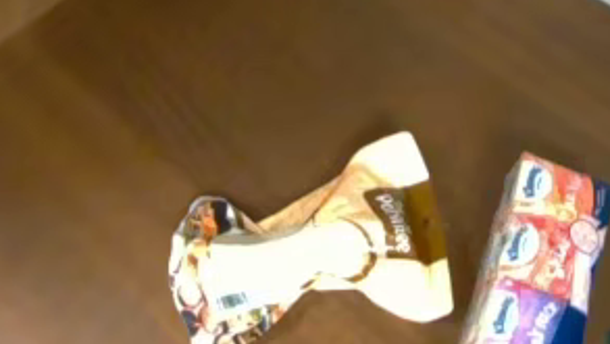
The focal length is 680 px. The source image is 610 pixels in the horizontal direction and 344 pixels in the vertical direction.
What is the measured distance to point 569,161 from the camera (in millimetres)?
608

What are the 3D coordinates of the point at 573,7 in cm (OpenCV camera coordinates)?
(26.8, -16.6, 68.9)

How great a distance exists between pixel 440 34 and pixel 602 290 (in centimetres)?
27.4

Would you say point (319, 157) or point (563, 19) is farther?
point (563, 19)

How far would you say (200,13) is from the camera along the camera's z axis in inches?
26.49

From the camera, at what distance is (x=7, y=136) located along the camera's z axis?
601 mm

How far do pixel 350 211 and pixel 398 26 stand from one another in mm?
228

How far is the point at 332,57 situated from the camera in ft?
2.140

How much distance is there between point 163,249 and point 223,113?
13.9 cm

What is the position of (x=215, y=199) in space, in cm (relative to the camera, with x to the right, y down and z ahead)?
(-7.5, 2.2, 56.1)

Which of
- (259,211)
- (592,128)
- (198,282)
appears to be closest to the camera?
(198,282)

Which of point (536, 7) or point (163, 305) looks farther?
point (536, 7)

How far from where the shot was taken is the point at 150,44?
653 millimetres

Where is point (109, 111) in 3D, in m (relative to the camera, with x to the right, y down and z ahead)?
(-0.183, -0.056, 0.617)

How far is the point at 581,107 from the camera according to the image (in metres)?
0.634

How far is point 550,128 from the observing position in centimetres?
62.3

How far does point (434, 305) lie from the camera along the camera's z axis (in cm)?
52.5

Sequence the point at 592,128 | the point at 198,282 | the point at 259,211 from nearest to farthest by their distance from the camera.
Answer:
1. the point at 198,282
2. the point at 259,211
3. the point at 592,128

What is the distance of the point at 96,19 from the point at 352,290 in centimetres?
37.1

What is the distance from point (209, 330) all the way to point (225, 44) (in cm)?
28.2

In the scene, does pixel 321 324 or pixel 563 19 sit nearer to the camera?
pixel 321 324

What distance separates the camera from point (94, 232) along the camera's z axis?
0.562 meters

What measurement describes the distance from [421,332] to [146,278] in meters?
0.220
